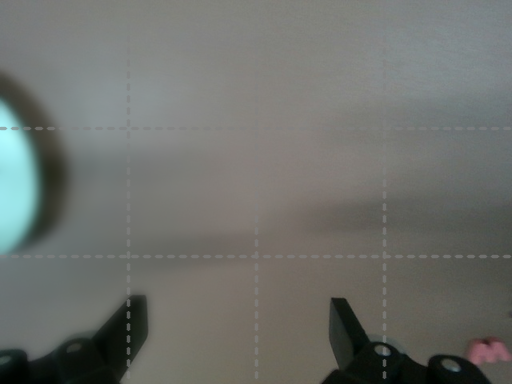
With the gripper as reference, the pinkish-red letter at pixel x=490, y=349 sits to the right.
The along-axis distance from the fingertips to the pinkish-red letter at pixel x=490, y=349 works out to 14.0 cm.
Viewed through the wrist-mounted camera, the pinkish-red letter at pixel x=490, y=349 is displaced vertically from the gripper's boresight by 10.6 cm down.
